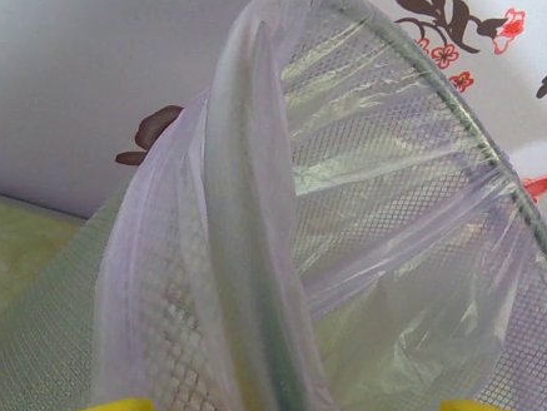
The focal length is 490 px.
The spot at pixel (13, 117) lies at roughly 12.4 in from the camera.
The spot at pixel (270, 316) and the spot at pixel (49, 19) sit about 9.8 in from each other.
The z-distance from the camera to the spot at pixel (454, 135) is 10.0 in.
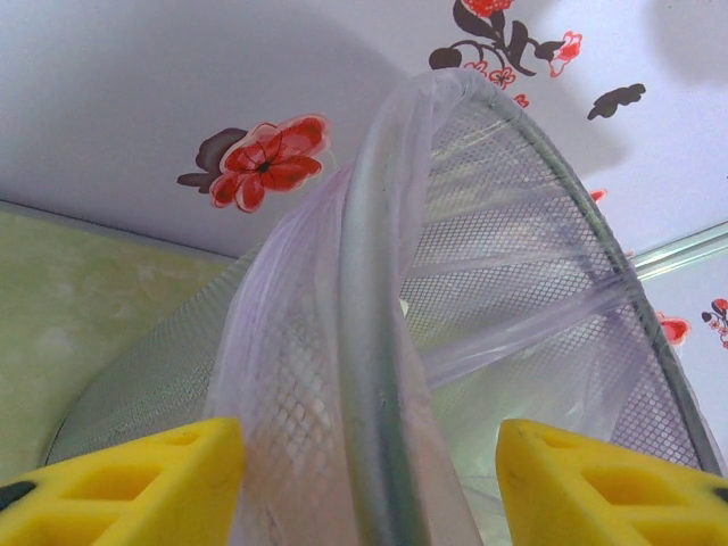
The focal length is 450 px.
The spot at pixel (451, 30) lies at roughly 10.3 in from the camera.
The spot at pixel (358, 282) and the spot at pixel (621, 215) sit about 22.0 in from each other.
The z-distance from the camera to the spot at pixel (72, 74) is 9.3 in.
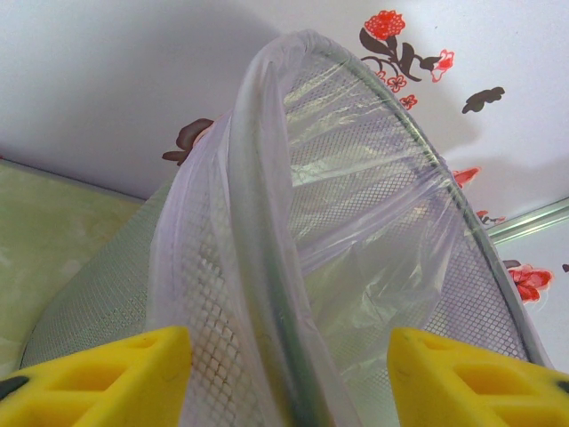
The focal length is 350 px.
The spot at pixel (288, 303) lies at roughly 3.1 in from the camera.
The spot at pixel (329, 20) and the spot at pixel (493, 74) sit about 7.4 in from each other.
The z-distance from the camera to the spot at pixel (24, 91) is 10.4 in.
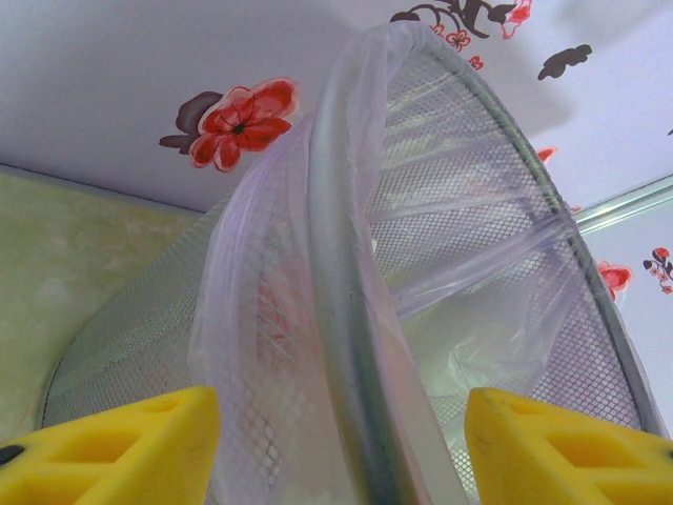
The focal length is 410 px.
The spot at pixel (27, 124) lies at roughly 11.1 in from the camera.
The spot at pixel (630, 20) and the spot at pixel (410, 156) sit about 9.3 in from each other.
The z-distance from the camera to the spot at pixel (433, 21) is 11.0 in.
